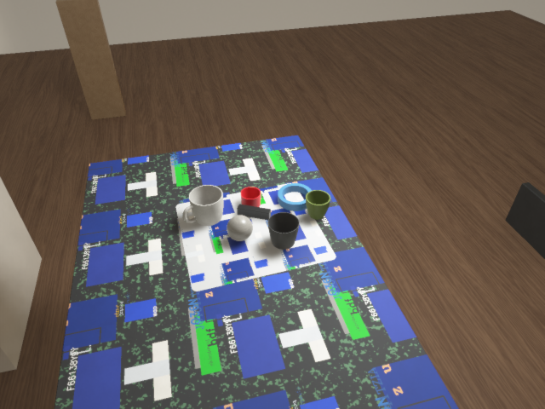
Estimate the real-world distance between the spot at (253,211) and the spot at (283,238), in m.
0.155m
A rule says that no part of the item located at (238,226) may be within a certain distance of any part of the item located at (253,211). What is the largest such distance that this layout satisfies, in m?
0.050m
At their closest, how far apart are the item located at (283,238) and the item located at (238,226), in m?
0.042m
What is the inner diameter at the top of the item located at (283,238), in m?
0.076m
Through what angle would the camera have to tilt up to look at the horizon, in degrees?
39°
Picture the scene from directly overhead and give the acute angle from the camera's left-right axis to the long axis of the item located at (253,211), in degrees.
14°
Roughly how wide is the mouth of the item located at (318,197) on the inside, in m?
0.060m
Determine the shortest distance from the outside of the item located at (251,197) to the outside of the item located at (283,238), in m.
0.111m
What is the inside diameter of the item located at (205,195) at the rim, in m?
0.084m
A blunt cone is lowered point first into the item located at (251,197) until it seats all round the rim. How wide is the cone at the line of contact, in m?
0.053m
